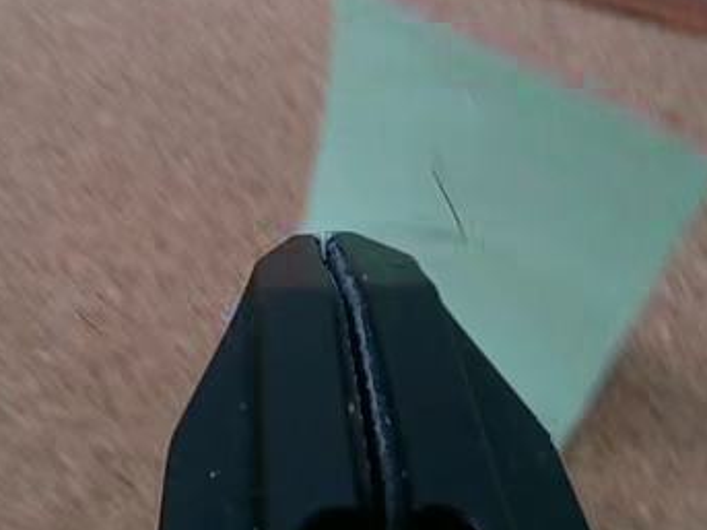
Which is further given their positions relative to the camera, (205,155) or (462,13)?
(462,13)

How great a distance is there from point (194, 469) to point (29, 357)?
0.09m

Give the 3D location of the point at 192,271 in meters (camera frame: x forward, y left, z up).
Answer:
(0.150, 0.030, -0.001)

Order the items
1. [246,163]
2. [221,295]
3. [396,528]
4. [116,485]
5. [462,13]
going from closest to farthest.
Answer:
[396,528] → [116,485] → [221,295] → [246,163] → [462,13]

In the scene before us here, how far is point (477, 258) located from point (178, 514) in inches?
3.01

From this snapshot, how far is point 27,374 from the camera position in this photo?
136mm

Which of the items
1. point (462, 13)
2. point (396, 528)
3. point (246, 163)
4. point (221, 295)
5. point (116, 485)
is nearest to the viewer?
point (396, 528)

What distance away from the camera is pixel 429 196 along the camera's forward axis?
0.433 feet

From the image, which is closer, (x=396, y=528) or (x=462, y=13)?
(x=396, y=528)

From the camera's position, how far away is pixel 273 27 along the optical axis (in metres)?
0.20

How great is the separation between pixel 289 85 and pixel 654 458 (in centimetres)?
10.7

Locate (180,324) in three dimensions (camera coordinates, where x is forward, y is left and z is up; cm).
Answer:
(14.3, 3.1, -1.1)

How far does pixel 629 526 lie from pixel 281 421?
0.07 m

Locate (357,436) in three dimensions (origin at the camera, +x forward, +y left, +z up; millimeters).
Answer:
(68, 0, -14)

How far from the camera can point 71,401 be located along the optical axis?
13.3 centimetres

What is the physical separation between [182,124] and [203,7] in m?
0.05

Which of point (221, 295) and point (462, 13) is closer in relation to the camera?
point (221, 295)

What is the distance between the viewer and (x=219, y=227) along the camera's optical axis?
0.16 meters

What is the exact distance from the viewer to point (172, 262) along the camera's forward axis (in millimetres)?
152

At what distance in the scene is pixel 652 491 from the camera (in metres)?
0.12

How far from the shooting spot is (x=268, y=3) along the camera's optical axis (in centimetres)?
20.9

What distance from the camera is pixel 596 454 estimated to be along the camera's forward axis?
12.8cm
